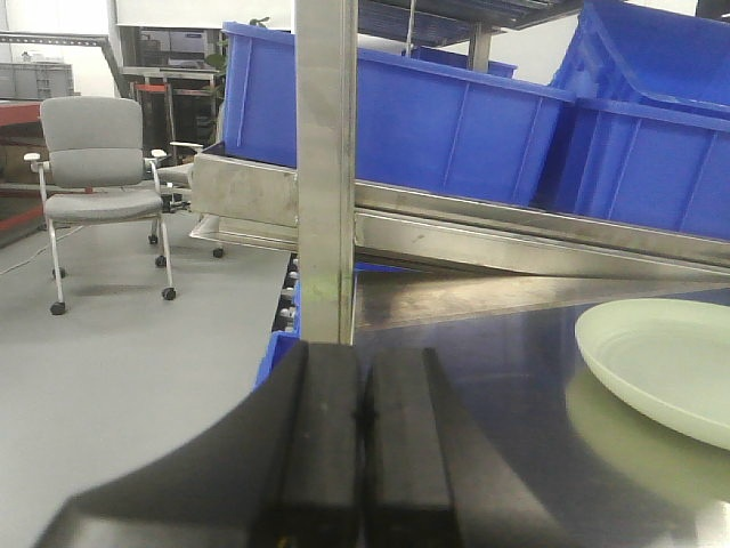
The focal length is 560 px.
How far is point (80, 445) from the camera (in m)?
1.498
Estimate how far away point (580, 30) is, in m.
0.837
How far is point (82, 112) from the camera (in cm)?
256.6
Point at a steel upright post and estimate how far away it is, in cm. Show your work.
Location: (325, 171)
Endpoints: (297, 172), (354, 172)
Size in pixels = 354 - 297 = 57 px
True size: about 6.2 cm
Distance = focal length * true size / size in pixels = 560 * 6.2 / 57 = 60.9 cm
